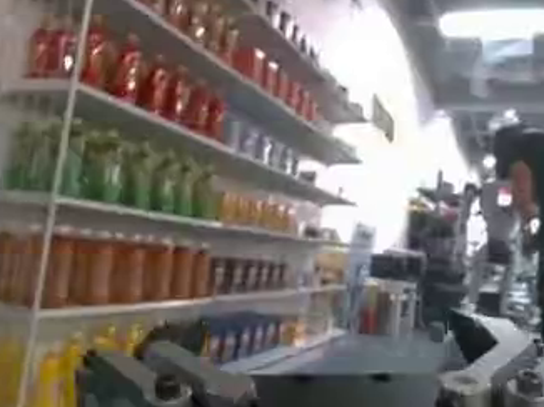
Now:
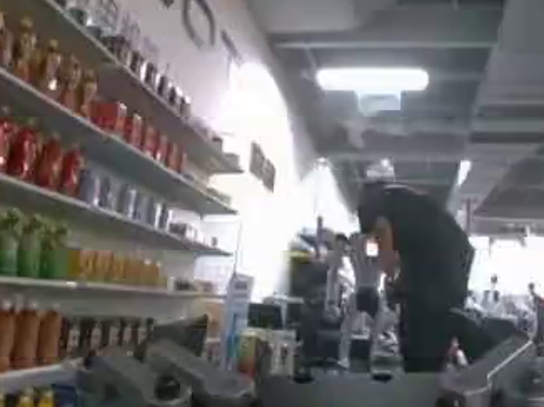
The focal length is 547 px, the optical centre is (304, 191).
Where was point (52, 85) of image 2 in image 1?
[199, 34]
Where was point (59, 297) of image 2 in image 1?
[208, 237]
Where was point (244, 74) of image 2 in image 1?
[365, 22]
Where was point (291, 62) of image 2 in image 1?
[410, 9]
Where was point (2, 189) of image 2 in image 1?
[160, 132]
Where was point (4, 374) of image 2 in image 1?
[165, 303]
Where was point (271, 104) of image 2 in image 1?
[392, 53]
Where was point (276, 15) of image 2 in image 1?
out of view
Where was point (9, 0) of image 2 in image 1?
out of view
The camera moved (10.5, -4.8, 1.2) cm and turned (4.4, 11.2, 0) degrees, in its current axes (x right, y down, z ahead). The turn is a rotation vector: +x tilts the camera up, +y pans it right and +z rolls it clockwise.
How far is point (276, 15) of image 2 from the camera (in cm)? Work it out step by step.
Same point in image 1: out of view, so can't triangulate
Depth ~ 377.4 cm
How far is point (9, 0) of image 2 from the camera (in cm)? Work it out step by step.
Same point in image 1: out of view, so can't triangulate
Depth ~ 149.6 cm
